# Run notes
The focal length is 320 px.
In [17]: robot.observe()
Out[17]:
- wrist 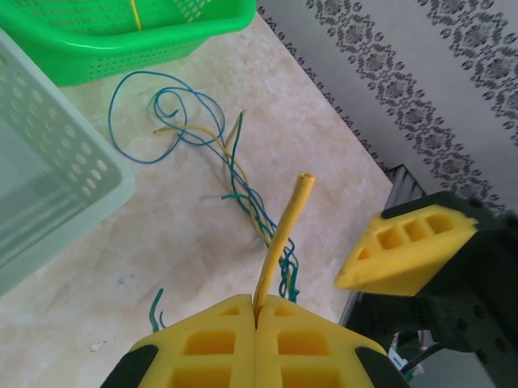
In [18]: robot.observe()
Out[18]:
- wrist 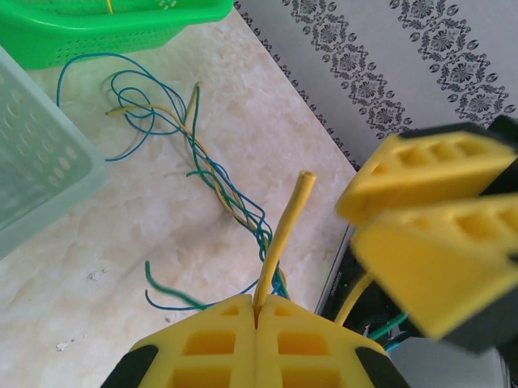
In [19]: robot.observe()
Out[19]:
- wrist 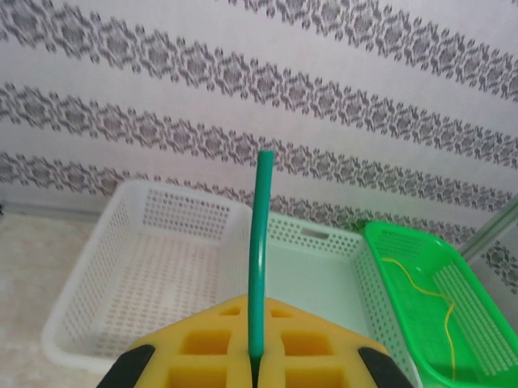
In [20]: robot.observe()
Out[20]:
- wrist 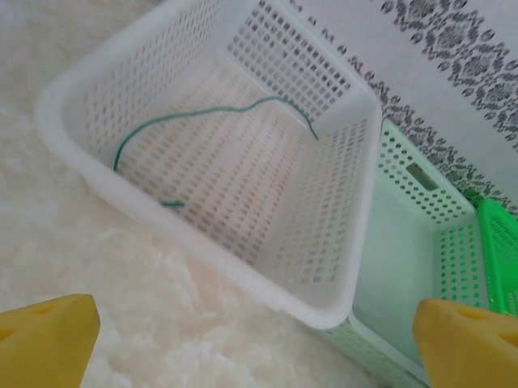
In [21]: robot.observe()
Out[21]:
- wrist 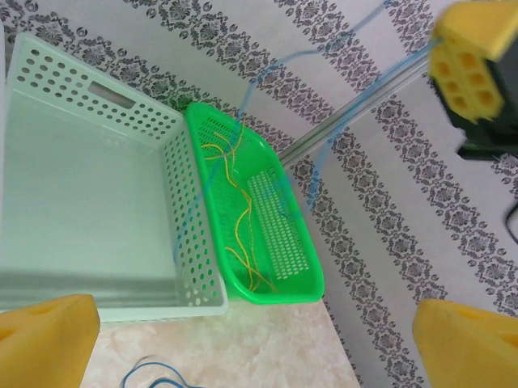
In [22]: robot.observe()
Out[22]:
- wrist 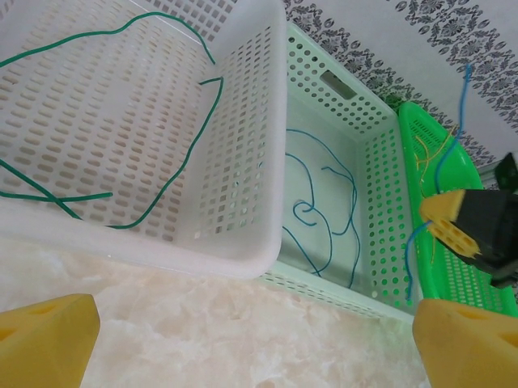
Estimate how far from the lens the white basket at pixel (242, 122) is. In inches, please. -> 12.8 in.
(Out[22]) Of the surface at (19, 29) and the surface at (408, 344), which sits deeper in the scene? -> The surface at (408, 344).
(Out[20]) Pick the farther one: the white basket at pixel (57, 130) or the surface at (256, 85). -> The surface at (256, 85).
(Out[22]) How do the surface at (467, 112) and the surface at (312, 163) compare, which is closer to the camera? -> The surface at (312, 163).
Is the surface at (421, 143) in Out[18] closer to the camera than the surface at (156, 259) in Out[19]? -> Yes.
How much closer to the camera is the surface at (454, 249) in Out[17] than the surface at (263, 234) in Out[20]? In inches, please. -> 8.6 in.
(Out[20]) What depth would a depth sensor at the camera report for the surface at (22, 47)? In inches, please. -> 11.7 in.
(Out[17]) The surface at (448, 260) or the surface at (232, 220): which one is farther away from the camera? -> The surface at (232, 220).
